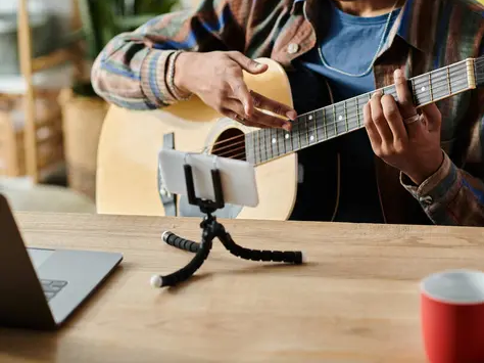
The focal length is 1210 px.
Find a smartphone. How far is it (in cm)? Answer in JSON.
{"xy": [202, 176], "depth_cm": 172.2}
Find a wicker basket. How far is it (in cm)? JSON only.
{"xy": [82, 139], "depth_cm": 389.8}
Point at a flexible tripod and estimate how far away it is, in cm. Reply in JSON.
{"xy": [210, 235], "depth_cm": 177.0}
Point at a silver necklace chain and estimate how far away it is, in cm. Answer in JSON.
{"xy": [376, 52], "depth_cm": 221.8}
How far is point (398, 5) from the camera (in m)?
2.248
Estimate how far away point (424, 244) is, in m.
1.819
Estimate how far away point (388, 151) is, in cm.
201.5
